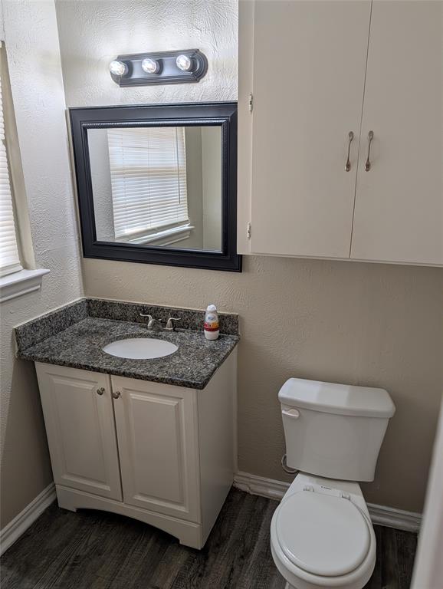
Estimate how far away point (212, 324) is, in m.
1.877
